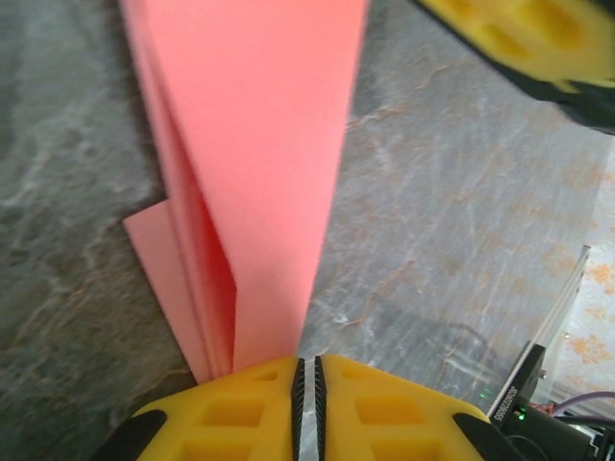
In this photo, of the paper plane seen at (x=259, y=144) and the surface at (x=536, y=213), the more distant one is the surface at (x=536, y=213).
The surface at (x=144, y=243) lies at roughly 61 millimetres from the camera.
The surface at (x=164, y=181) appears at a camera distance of 61 millimetres.
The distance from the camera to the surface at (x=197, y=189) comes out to 63 millimetres.
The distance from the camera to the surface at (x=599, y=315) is 560 millimetres.
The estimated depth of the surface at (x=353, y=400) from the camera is 68 millimetres.
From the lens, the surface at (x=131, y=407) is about 68 millimetres away.
